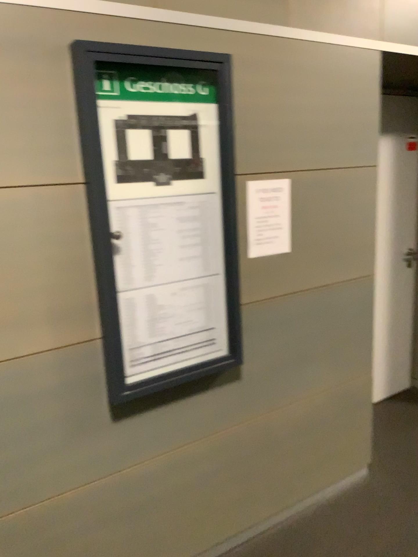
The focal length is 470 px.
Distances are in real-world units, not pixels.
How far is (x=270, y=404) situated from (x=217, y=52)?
1399mm

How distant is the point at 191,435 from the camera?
1.81m

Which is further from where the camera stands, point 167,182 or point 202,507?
point 202,507

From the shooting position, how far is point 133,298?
62.6 inches

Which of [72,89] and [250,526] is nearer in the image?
[72,89]

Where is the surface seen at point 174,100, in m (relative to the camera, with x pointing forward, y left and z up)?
(1.55, 0.11, 0.57)

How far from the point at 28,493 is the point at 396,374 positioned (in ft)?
8.39

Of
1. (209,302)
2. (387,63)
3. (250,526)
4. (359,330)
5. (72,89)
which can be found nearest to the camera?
(72,89)

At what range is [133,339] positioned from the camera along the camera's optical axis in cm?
161

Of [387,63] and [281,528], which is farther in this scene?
[387,63]

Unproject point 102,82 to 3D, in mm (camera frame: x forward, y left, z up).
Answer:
(1378, 312, 559)

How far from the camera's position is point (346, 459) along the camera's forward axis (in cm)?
234

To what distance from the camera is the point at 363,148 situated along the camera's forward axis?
81.5 inches

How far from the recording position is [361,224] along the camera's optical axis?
2.14m

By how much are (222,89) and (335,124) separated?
609 mm

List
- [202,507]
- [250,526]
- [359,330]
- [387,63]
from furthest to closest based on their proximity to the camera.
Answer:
[387,63], [359,330], [250,526], [202,507]

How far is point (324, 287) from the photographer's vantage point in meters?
2.06

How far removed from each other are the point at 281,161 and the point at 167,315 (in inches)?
29.4

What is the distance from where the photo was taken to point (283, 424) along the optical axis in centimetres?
206

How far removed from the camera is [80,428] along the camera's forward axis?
1561 millimetres

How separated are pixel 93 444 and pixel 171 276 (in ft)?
2.07

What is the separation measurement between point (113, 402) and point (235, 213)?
31.1 inches

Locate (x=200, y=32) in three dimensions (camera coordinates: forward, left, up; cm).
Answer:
(157, 3, 81)
